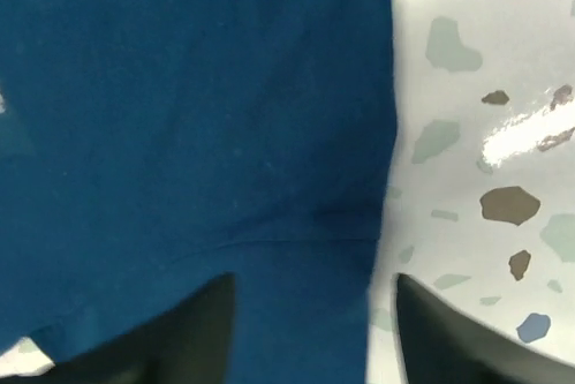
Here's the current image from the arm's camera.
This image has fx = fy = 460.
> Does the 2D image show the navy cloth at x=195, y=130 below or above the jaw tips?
above
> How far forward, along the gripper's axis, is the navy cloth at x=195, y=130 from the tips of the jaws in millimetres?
70 millimeters
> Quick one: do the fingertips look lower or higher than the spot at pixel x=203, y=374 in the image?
higher
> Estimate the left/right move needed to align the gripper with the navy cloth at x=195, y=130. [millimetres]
50 millimeters to the left
